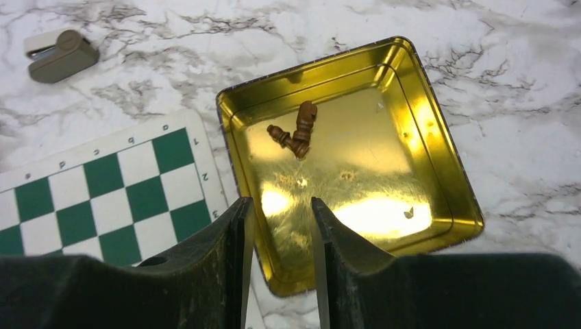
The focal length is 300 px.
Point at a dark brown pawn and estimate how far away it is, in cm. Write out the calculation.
Position in the image: (307, 110)
Opposite edges: (300, 141), (310, 101)
Size in the image = √((310 - 300)² + (141 - 101)²) = 41 px
True size ≈ 3.9 cm
Depth = focal length · true size / size in the image = 300 · 3.9 / 41 = 28.5 cm
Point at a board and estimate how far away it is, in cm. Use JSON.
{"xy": [109, 201], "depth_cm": 29.0}
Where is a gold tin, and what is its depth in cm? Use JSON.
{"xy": [380, 167], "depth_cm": 27.7}
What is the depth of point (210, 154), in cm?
29.1
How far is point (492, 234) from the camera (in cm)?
26.6
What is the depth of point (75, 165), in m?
0.298
